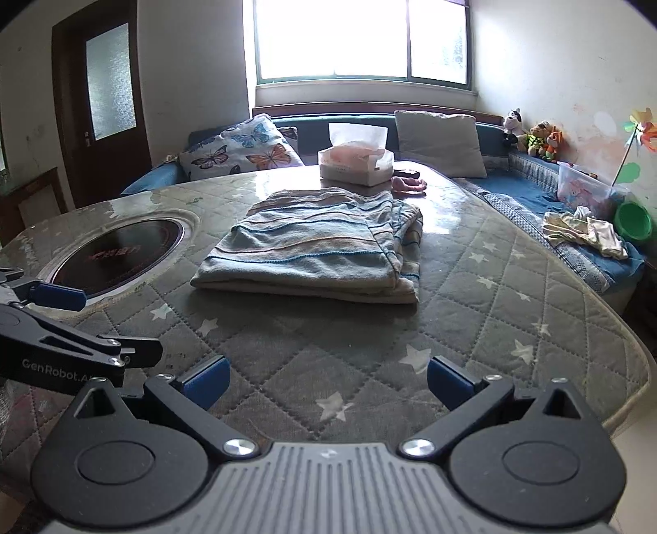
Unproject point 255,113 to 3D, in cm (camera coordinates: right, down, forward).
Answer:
(-55.4, -127.9, 198.2)

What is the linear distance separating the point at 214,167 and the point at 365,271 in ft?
4.964

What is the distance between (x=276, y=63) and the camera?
2141mm

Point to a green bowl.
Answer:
[634,222]

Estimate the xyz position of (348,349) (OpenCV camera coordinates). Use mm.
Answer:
(13, 46, 211)

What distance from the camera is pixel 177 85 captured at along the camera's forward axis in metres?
1.560

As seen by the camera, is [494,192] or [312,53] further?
[312,53]

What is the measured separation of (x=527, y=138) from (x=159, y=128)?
2.642 meters

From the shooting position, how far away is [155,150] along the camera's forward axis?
1780mm

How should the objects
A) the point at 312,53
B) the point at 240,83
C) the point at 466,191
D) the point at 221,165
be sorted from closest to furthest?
the point at 466,191 < the point at 221,165 < the point at 240,83 < the point at 312,53

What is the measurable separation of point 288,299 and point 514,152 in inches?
90.16

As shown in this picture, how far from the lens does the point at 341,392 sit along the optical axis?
18.1cm

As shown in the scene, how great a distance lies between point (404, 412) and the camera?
0.543 ft

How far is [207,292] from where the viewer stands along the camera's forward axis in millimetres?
274

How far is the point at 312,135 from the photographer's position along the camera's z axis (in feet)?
5.813

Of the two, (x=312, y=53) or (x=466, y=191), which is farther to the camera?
(x=312, y=53)

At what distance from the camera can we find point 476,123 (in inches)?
70.98

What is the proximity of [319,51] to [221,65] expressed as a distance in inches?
40.98
